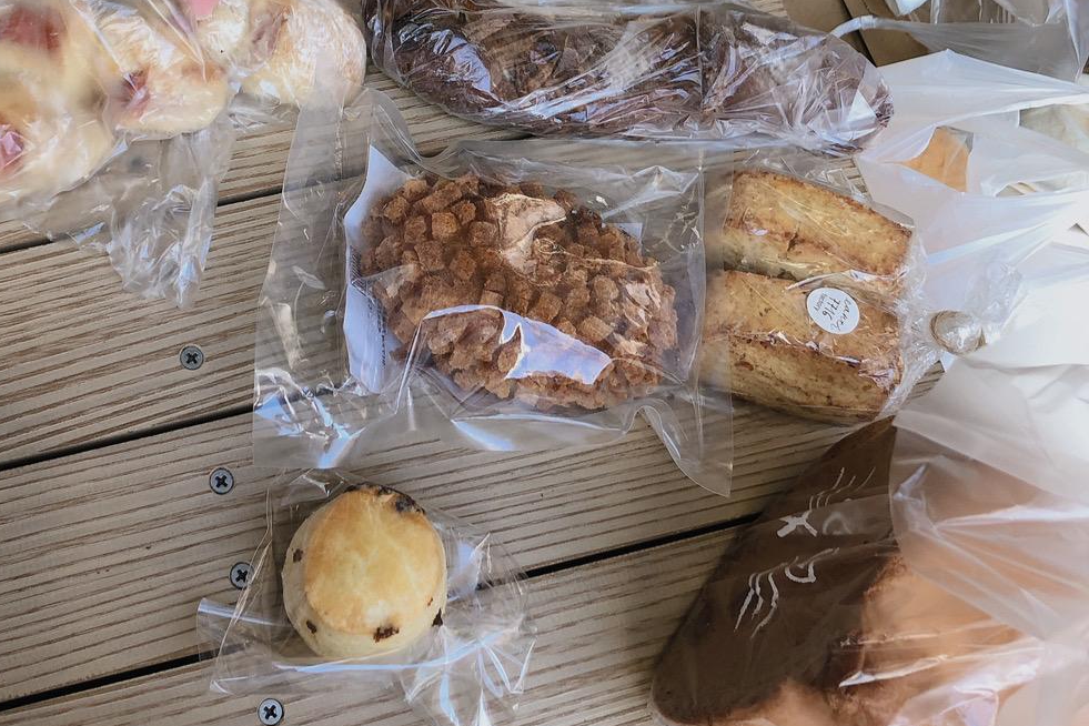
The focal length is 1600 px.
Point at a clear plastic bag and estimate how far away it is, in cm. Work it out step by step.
Pixel: (615, 50)
Edge pixels: (363, 10), (887, 98)
Apparent size = √((887 - 363)² + (98 - 10)²) = 531 px
True size ≈ 28.0 cm
Depth = focal length · true size / apparent size = 1600 · 28.0 / 531 = 84.4 cm
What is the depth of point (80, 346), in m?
0.784
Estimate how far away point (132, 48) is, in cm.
78.1
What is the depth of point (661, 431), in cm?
78.5
